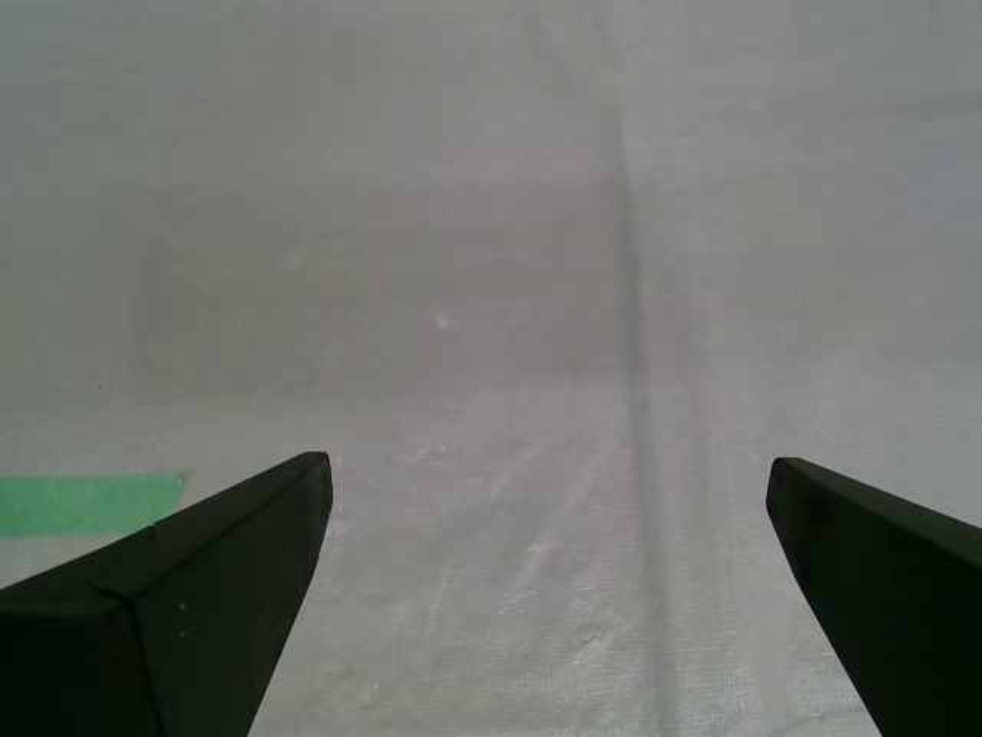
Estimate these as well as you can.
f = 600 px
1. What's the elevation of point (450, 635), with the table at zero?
Its height is 0.0 cm.
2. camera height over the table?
The camera is at 21.1 cm.
